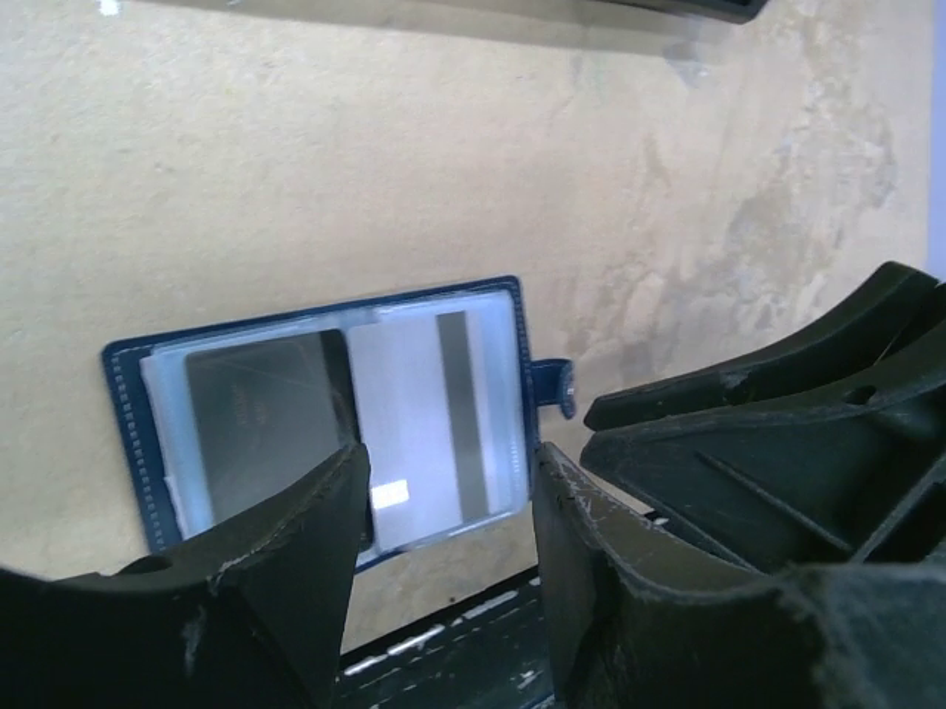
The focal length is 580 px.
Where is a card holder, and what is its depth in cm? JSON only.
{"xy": [231, 409], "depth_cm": 18.5}
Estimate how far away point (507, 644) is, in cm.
26.9
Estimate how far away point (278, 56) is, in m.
0.193
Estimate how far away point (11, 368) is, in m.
0.160
